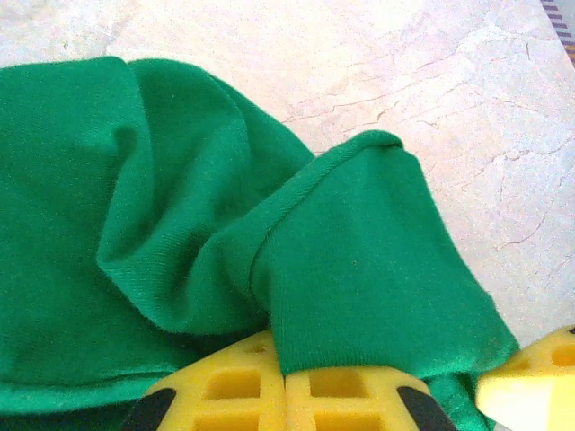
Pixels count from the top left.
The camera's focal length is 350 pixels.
Operator: In the actual world, pixel [284, 283] is how far from pixel [412, 299]? In m, please.
Robot: about 0.032 m
Operator: distance camera pixel [537, 29]
In m, please.
Robot: about 0.367 m
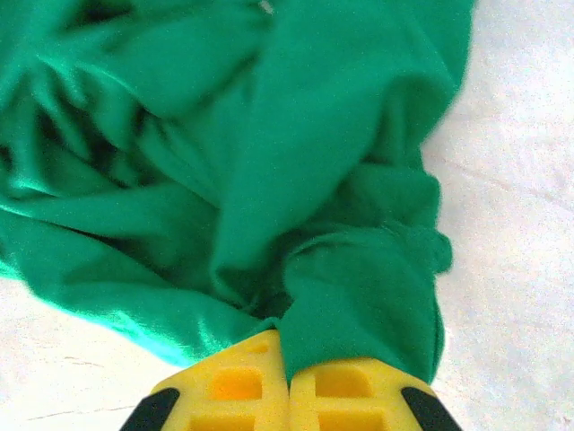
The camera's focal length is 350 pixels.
Operator: In the actual world, pixel [226, 165] is how far from pixel [375, 387]? In m, please.
Robot: about 0.094 m
Operator: distance camera pixel [226, 165]
In m, please.
Robot: about 0.134 m
